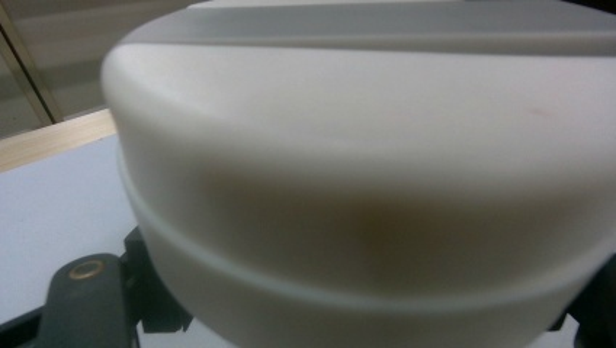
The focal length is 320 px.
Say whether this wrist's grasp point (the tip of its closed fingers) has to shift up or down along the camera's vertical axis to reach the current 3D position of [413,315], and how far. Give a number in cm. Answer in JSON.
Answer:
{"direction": "down", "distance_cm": 1.8}

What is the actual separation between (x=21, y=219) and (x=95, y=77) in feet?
4.11

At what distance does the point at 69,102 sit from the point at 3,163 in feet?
3.69

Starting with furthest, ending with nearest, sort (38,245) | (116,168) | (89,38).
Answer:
(89,38) → (116,168) → (38,245)

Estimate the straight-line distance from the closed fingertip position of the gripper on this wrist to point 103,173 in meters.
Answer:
0.17

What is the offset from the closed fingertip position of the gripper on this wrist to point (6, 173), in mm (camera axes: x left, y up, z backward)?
(207, 8, -91)

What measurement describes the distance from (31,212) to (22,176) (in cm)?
4.3

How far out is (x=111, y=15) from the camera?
1.13 m

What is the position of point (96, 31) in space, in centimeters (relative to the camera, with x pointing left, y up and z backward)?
(75.4, 51.2, -111.4)

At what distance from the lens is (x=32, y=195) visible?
19.0cm

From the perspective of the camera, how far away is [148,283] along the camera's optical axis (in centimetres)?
7.0

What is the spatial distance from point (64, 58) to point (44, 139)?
1.07 m

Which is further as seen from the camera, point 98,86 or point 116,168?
point 98,86

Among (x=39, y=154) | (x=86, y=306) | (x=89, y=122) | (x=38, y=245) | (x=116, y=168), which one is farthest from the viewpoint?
(x=89, y=122)

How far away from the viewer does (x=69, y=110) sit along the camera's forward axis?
1157mm

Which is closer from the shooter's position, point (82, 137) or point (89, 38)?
point (82, 137)

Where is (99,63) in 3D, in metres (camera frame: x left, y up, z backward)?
(0.778, 0.416, -1.165)

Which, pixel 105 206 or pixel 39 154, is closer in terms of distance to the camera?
pixel 105 206

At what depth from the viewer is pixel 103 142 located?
0.23 metres

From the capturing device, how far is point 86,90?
1172mm

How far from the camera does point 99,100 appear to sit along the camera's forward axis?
122.0cm

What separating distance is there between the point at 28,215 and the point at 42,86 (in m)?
1.21

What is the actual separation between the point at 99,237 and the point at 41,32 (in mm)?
1233

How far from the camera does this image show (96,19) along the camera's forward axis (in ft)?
3.61

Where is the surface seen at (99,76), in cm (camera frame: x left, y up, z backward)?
(79.0, 37.3, -118.4)

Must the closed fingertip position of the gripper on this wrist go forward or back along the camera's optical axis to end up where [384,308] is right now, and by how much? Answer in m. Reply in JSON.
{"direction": "back", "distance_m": 0.057}

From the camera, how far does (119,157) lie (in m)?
0.22
